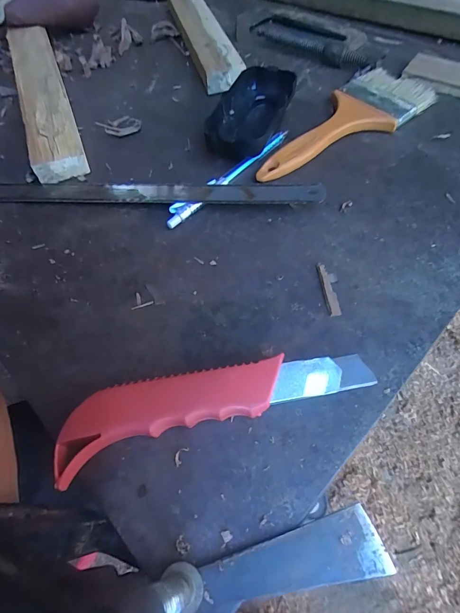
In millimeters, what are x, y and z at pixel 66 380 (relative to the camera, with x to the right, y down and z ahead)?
(-94, 43, 197)

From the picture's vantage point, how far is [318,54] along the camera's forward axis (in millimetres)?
370

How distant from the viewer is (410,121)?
306 millimetres

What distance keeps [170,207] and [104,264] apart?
0.209 ft

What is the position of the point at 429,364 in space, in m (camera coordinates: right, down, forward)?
(0.543, 0.157, 0.929)

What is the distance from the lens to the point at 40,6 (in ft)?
1.329

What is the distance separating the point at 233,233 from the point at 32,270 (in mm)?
143

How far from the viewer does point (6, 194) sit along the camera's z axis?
11.19 inches

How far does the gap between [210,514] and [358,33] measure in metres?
0.505

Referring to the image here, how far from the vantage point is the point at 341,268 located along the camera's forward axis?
227 millimetres

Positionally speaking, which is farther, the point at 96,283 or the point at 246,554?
the point at 96,283

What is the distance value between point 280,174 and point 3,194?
229mm

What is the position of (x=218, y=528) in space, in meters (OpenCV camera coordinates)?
(-0.005, 0.102, 0.156)

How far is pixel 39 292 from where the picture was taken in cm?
22.7

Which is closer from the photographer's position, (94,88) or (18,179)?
(18,179)

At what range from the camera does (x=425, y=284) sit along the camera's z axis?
219 millimetres

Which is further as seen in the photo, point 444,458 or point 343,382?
point 444,458

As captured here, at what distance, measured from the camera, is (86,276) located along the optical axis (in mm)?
233

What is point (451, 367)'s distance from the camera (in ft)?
2.998

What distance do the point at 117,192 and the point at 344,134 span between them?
7.80 inches

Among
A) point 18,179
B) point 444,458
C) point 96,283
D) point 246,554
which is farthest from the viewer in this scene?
point 444,458

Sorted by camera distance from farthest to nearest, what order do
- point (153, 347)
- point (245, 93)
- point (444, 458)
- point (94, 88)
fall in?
point (444, 458) → point (94, 88) → point (245, 93) → point (153, 347)

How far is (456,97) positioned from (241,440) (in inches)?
14.71
